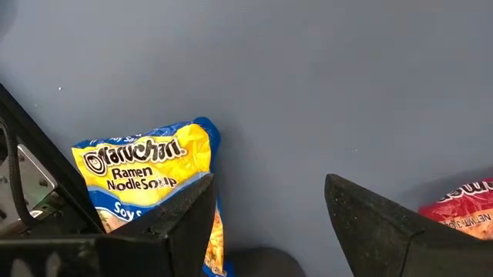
If your eyes travel down the frame, which of the yellow-and-blue noodle packet seen at column 137, row 168 or the light red ramen packet seen at column 461, row 211 is the final one they meet? the light red ramen packet
If the robot shifts sideways to the camera's left, does it go away from or toward the light red ramen packet seen at column 461, row 211? away from
One statement says the light red ramen packet seen at column 461, row 211 is right of the image centre; another says it is left. Which should be accepted, the first or the second? the first
Suppose the picture is rotated 270 degrees counterclockwise. Is the yellow-and-blue noodle packet seen at column 137, row 168 then in the top or bottom half? top
If the photo is trimmed a little at a time from the top, which of the light red ramen packet seen at column 461, row 211 or the yellow-and-blue noodle packet seen at column 137, row 168 gets cut off first? the yellow-and-blue noodle packet
